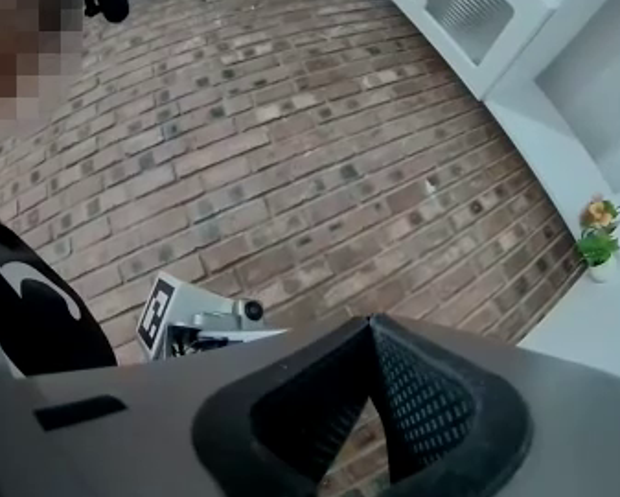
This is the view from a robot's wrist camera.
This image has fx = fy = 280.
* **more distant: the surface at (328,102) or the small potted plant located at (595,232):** the surface at (328,102)
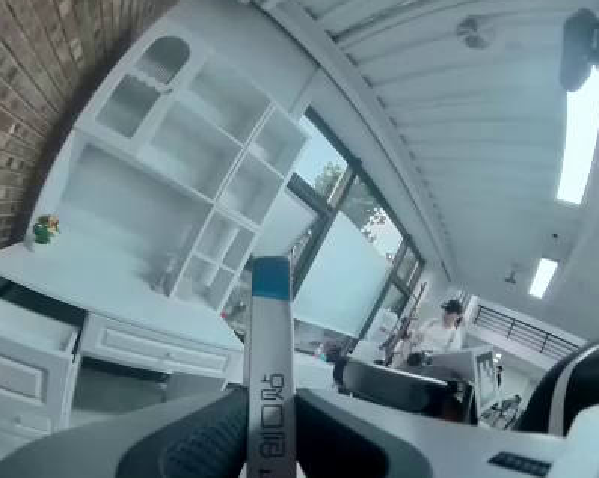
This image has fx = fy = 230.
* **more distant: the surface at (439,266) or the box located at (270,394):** the surface at (439,266)
